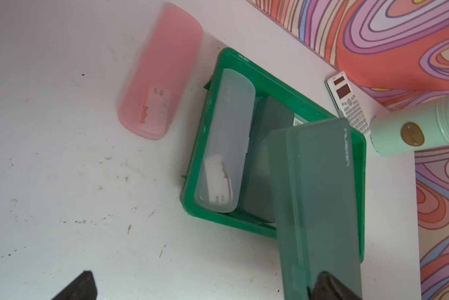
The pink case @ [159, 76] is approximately 0.08 meters in width.
